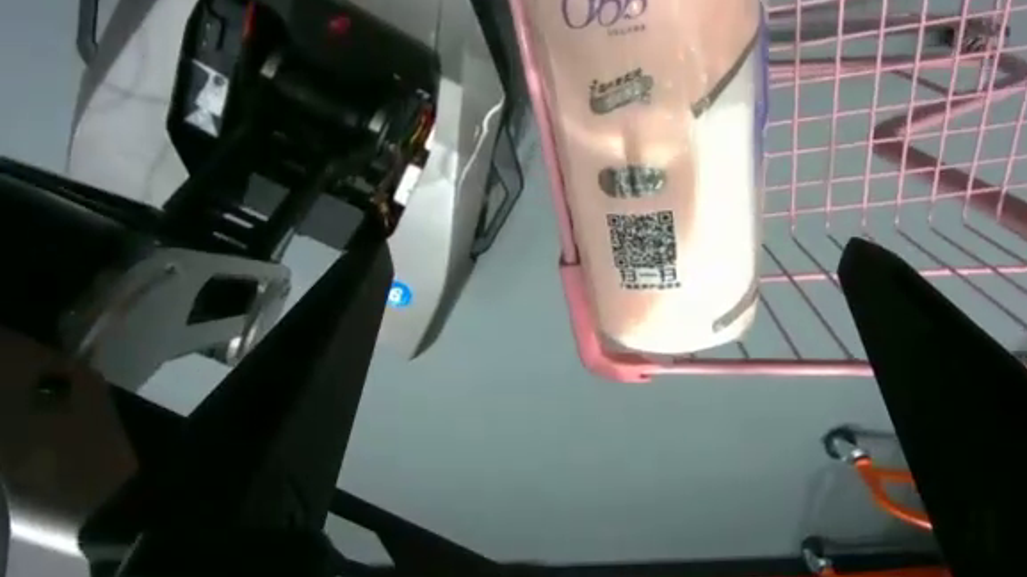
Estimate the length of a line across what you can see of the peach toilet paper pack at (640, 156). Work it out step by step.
True size ~ 8.1 cm
Edge pixels: (554, 158), (761, 154)
Size in pixels = sqrt((761 - 554)**2 + (158 - 154)**2) = 207 px
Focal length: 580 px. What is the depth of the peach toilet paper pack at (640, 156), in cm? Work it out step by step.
Depth = focal length * true size / size in pixels = 580 * 8.1 / 207 = 22.7 cm
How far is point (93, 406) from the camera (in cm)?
21.4
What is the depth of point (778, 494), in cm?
139.8
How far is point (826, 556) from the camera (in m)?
1.560
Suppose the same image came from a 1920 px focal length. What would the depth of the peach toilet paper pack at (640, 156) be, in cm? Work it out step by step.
Depth = focal length * true size / size in pixels = 1920 * 8.1 / 207 = 75.1 cm
